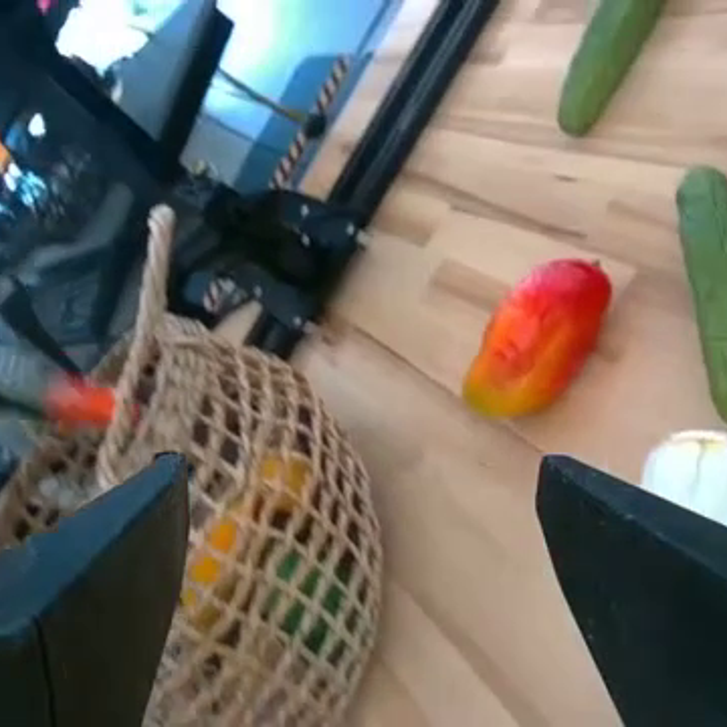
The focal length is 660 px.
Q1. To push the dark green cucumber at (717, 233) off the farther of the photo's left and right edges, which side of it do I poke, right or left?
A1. Right.

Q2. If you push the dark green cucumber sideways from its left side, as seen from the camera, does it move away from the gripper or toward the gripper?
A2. Away from the gripper.

